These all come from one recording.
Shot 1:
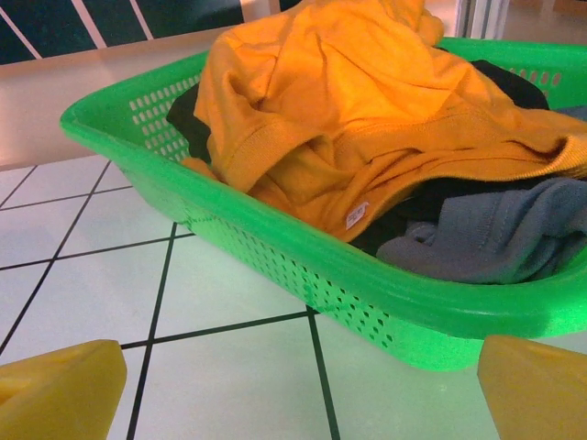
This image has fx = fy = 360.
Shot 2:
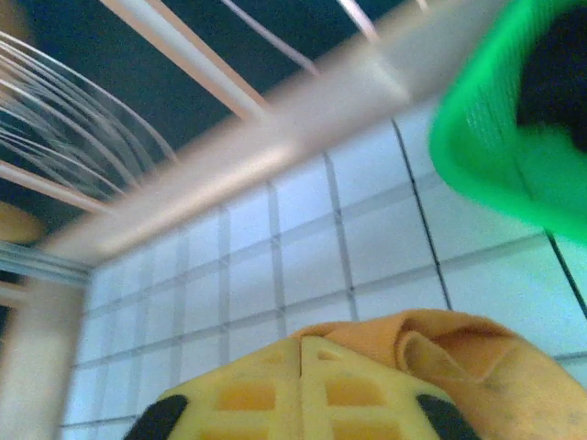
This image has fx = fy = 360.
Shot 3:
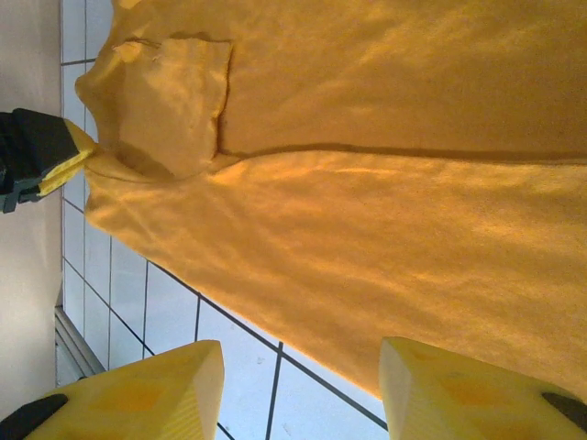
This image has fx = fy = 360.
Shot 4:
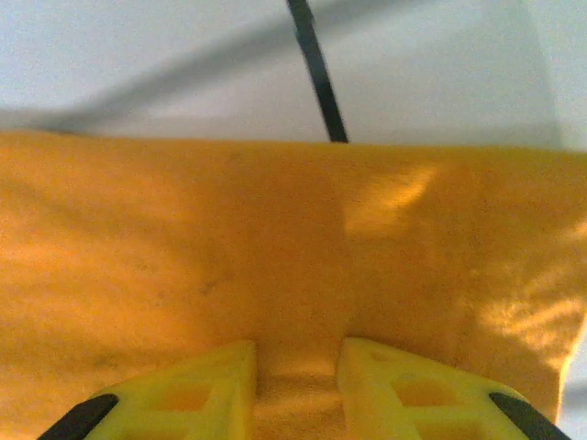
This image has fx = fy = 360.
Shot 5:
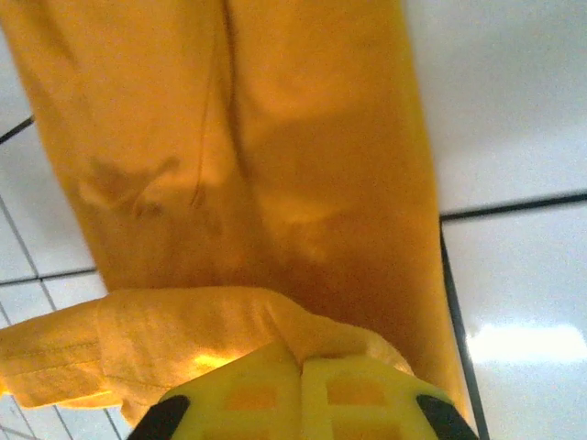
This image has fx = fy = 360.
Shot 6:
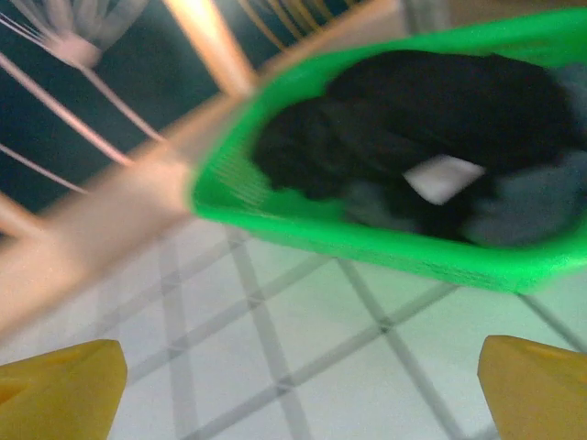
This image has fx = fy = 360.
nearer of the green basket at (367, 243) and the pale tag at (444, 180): the green basket
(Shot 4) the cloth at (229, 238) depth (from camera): 8.4 cm
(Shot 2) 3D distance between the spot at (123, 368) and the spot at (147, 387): 8.1 cm
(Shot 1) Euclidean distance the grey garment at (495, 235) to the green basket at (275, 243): 9.0 cm
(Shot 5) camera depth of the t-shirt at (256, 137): 14.0 cm
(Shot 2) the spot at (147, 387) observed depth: 55.6 cm
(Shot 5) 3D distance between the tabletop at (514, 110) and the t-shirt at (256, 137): 8.6 cm
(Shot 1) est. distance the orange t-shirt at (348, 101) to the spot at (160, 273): 17.8 cm
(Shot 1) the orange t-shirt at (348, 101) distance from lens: 21.7 cm
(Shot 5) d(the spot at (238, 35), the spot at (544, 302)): 13.8 cm
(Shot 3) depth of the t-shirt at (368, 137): 17.6 cm
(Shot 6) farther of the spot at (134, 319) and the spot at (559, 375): the spot at (134, 319)
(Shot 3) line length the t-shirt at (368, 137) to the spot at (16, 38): 61.3 cm
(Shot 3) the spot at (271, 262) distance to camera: 23.3 cm
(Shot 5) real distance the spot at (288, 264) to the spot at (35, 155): 18.7 cm
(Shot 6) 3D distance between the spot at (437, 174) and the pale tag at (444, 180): 0.7 cm
